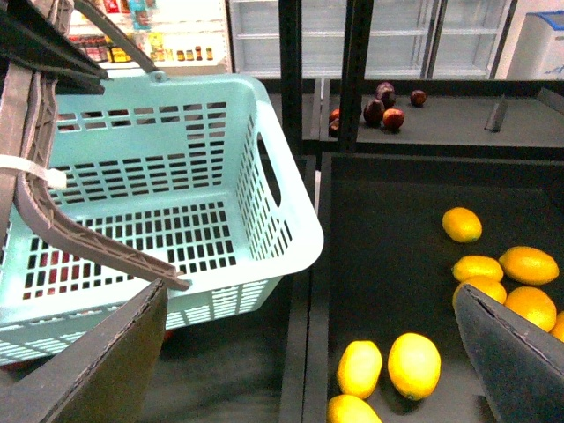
Q1. Tell me: which way should the gripper move sideways to line up with the lemon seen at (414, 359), left or right?
A1. right

Q2. If the gripper moves to the left, does it get farther from the small yellow fruit seen at (359, 367)?
A2. Yep

Q3. Does a forward move of 30 centimetres leave the gripper's fingertips short of the lemon?
A3. Nope

